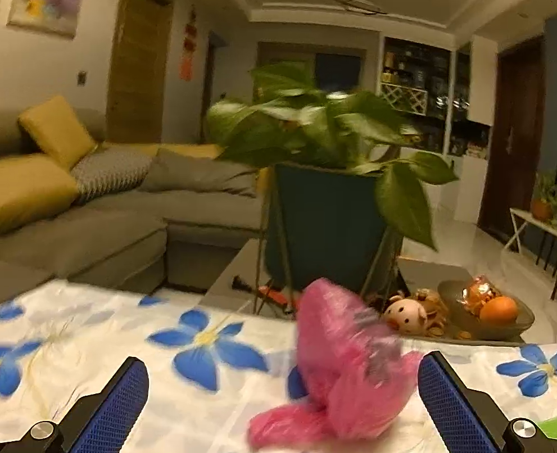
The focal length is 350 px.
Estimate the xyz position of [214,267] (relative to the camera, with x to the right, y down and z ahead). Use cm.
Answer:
(-26.2, 16.3, 137.6)

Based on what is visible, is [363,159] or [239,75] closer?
[363,159]

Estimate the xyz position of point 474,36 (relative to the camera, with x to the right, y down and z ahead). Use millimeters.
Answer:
(2433, -2495, 3336)

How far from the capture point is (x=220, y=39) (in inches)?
168.24

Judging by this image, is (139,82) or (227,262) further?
(139,82)

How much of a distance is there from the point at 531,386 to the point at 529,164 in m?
3.54

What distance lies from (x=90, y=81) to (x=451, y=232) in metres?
3.45

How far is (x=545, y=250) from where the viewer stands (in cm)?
226.4

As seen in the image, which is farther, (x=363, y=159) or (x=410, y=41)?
(x=410, y=41)

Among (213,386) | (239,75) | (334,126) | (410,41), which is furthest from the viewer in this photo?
(239,75)

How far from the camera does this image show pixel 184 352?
0.831 feet

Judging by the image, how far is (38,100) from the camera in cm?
155.5

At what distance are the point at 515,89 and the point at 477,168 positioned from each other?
118.4cm

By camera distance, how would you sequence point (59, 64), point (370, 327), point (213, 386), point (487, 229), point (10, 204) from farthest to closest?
point (487, 229), point (59, 64), point (10, 204), point (213, 386), point (370, 327)

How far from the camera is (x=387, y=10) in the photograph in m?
3.71

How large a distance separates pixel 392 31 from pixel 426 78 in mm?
827

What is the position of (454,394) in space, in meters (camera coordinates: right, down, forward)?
(0.049, 0.045, 0.077)

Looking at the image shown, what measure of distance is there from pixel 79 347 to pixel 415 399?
27.3 centimetres

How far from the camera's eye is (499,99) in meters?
3.39

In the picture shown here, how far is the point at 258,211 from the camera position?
1.51m

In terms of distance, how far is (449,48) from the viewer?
13.004ft

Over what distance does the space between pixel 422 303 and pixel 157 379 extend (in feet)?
1.68

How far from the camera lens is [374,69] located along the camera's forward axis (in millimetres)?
4385
